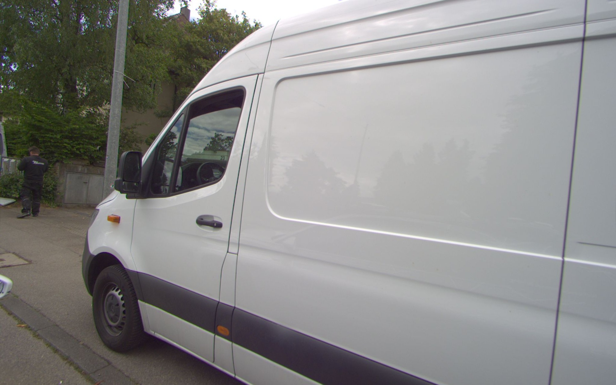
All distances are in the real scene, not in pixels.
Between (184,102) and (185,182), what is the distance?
1.92 feet

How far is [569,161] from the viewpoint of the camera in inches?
45.7

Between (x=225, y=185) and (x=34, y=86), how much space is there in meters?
12.7

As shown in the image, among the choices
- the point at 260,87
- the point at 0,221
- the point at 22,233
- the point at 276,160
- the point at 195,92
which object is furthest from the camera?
the point at 0,221

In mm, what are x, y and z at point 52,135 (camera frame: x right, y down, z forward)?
(-8333, -2036, 10258)

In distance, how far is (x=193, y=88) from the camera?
7.32ft

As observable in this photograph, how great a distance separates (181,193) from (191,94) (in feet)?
2.28

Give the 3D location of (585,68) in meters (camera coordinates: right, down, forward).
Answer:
(0.89, -0.41, 1.02)

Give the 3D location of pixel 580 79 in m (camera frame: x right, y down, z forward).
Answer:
(0.88, -0.38, 1.03)

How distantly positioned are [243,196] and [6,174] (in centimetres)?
1323

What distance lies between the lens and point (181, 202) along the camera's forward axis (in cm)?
220

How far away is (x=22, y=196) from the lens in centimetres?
795

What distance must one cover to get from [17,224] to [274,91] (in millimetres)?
8444

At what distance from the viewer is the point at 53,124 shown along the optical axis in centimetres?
1070

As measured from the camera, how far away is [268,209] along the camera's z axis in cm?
166

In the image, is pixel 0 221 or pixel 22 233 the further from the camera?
pixel 0 221

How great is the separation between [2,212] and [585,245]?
12.0 meters

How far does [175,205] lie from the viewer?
87.8 inches

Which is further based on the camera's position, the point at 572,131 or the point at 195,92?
the point at 195,92

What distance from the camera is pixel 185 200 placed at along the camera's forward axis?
7.15ft

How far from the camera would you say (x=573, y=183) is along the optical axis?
115 centimetres

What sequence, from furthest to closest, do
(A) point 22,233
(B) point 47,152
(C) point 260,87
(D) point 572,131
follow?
(B) point 47,152 > (A) point 22,233 > (C) point 260,87 > (D) point 572,131
